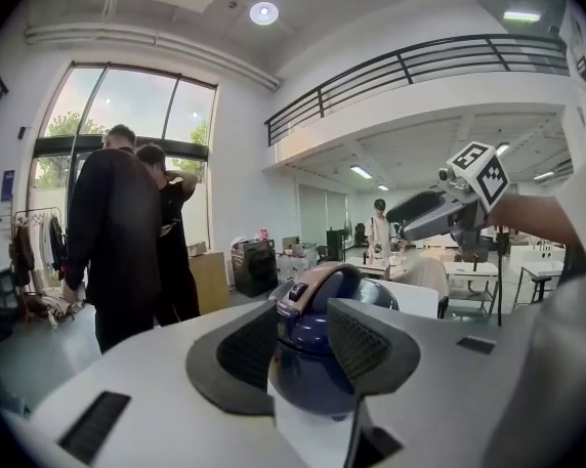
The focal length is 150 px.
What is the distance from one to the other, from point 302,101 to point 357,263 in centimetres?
332.1

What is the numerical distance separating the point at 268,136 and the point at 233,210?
6.650ft

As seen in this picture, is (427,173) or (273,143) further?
(427,173)

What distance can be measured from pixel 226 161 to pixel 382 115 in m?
2.84

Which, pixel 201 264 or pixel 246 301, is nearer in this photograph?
pixel 201 264

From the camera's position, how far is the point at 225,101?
8.599ft

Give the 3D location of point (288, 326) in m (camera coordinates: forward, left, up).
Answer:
(0.223, 0.008, -0.143)

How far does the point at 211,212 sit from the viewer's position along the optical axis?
2717 millimetres

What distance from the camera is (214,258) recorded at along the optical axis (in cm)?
183.6

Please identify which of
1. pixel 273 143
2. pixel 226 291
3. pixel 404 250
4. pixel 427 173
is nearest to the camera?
pixel 226 291

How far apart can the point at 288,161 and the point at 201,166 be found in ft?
5.79

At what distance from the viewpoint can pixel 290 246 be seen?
13.332 feet

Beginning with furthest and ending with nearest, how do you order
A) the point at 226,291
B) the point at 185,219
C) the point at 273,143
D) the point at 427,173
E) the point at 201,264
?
the point at 427,173, the point at 273,143, the point at 185,219, the point at 226,291, the point at 201,264

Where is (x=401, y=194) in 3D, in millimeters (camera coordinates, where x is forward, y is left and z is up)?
(5399, -4428, 1611)

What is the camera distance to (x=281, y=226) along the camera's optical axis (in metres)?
3.89

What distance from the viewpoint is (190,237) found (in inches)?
104.44

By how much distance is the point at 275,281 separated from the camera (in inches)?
106.58

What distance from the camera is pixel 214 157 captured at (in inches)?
104.63

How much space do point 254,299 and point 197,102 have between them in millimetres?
4077

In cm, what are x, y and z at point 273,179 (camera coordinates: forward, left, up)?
(364.6, 49.9, 132.5)

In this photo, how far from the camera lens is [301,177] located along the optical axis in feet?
14.31

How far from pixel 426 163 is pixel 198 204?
564.4 cm

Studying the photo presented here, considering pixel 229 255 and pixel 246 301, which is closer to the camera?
pixel 246 301
